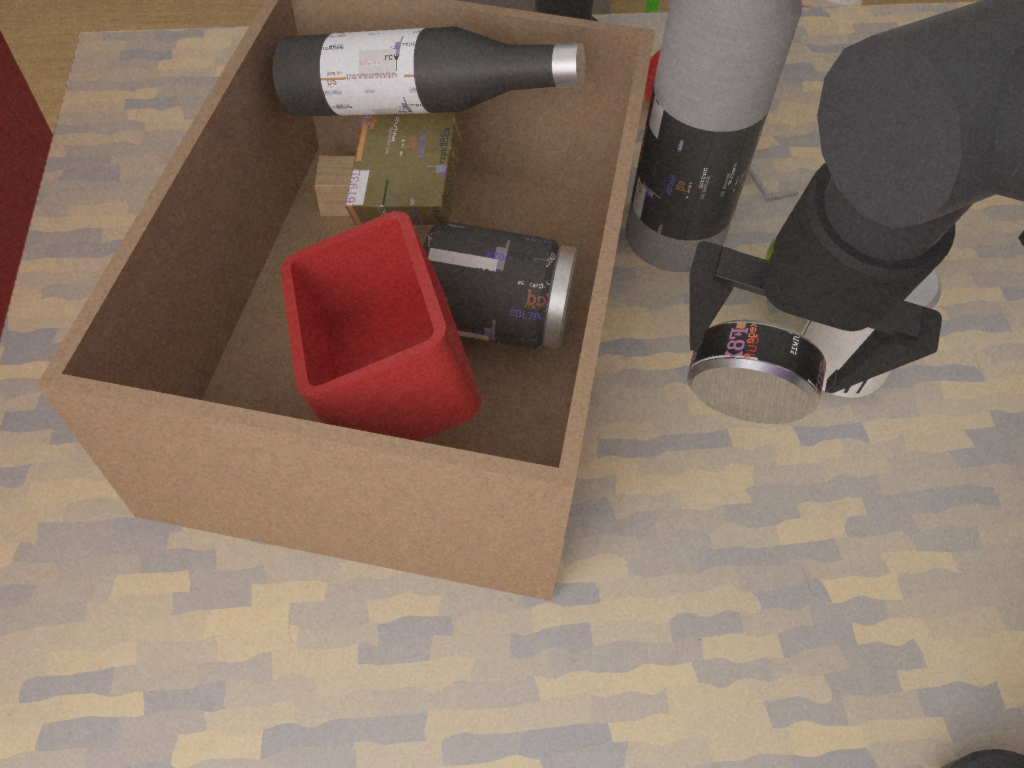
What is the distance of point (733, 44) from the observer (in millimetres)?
588

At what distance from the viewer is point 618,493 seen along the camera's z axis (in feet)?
2.16

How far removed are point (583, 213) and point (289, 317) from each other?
333 mm

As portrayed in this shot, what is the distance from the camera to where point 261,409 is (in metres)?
0.68

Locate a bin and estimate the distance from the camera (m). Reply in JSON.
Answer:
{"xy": [370, 321], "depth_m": 0.649}

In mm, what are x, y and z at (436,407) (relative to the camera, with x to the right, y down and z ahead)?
(-46, 14, 546)

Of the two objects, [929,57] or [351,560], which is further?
[351,560]

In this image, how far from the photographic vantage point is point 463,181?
2.709 ft

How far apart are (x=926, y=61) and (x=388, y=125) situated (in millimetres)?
465

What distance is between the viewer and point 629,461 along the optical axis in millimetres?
673

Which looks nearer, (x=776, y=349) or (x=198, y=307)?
(x=776, y=349)

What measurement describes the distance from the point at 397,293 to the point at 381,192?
3.18 inches

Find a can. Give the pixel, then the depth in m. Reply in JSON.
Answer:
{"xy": [757, 372], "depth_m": 0.551}

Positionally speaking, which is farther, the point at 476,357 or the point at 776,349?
the point at 476,357

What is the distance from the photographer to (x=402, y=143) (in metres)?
0.69

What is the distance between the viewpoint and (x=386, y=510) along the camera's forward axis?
540mm

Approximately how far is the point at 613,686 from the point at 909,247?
33.5 centimetres

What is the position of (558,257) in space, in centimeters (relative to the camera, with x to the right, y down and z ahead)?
(3.5, -9.4, 66.9)

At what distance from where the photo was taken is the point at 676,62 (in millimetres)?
623
